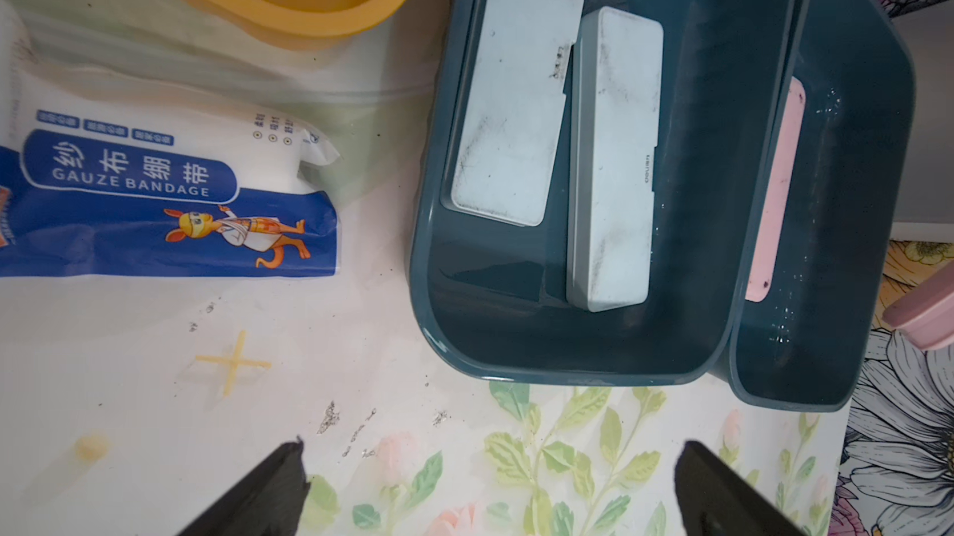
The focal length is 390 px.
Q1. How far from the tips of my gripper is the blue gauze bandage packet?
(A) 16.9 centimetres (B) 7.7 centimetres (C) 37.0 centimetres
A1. A

